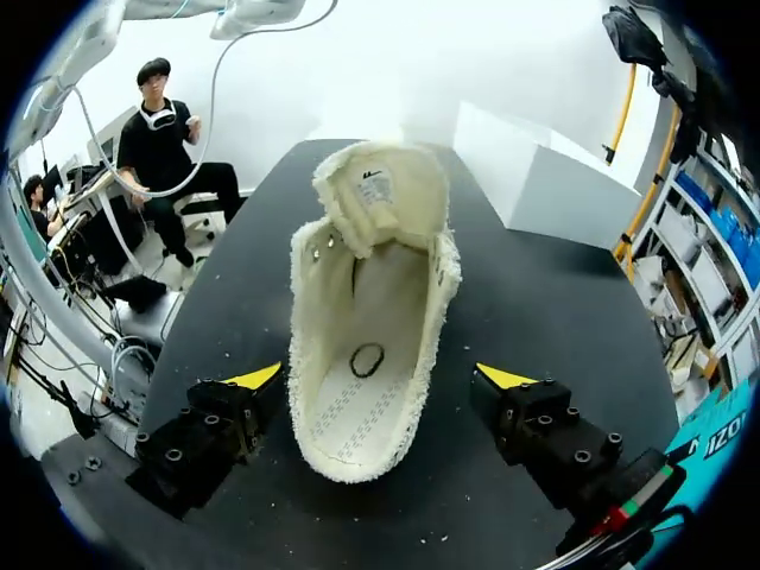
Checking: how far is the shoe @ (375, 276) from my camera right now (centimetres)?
Estimated at 24.4 centimetres.
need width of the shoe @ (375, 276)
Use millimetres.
I'd say 83 millimetres.
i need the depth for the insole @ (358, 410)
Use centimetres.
Maybe 15.7 centimetres.
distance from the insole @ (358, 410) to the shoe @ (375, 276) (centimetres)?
roughly 12.9 centimetres
